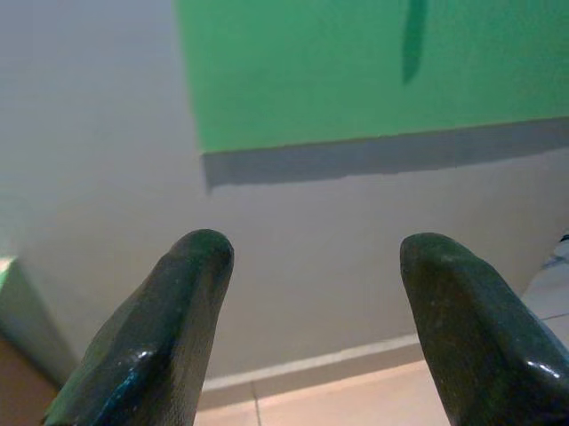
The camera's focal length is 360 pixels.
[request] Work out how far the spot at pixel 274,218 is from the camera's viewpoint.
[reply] 48.1 centimetres
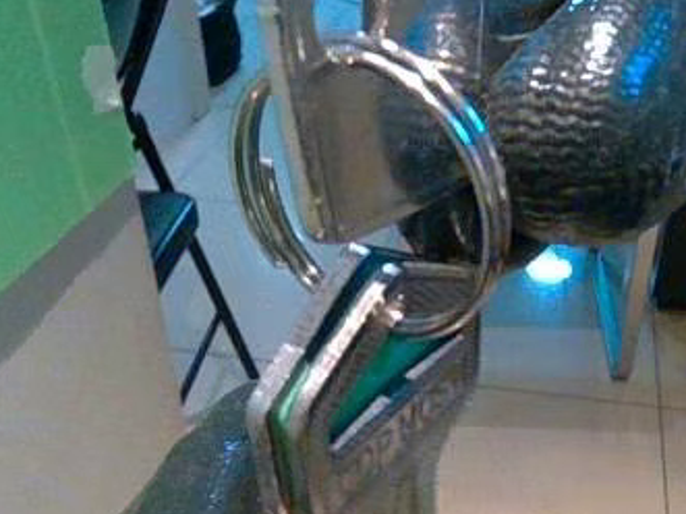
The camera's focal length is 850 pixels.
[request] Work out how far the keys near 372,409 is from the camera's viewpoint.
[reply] 7.8 centimetres
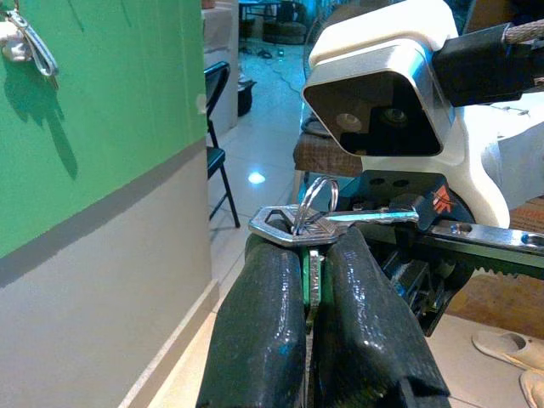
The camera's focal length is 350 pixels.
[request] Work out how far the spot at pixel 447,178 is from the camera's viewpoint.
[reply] 14.6 centimetres
